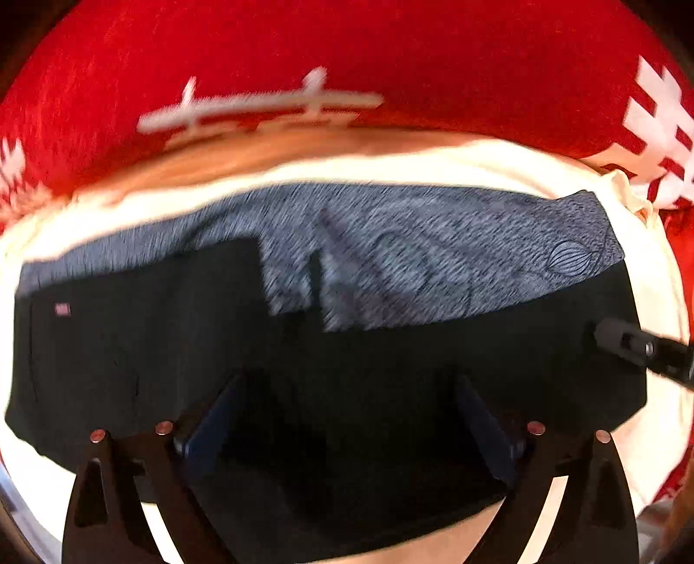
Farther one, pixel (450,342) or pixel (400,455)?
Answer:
Between pixel (450,342) and pixel (400,455), the more distant from the lens is pixel (450,342).
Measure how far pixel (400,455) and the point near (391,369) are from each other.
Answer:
The actual distance between pixel (400,455) and the point near (391,369) is close to 4.1 centimetres.
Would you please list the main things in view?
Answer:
Black and grey folded garment, pale cloth, red and white fabric, gripper fingers, dark rod-like object
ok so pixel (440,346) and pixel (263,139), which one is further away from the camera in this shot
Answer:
Depth comparison of pixel (440,346) and pixel (263,139): the farther is pixel (263,139).
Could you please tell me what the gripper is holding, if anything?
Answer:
Nothing that can be clearly seen
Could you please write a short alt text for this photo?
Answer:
A wrist camera view of a folded black and grey garment lying on a pale cloth, with red and white patterned fabric behind it.
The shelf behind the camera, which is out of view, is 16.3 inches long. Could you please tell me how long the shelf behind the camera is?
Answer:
The shelf behind the camera is 16.3 inches long.
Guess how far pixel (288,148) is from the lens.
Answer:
Pixel (288,148) appears at a camera distance of 14.6 centimetres.
